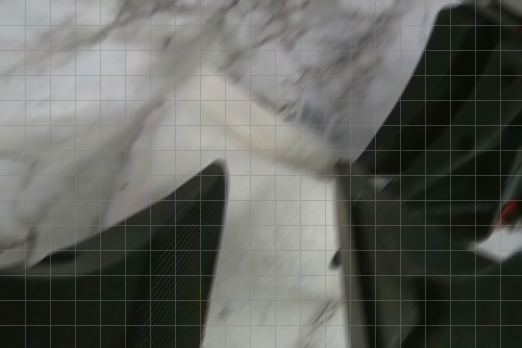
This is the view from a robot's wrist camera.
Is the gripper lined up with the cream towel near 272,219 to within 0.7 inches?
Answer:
No
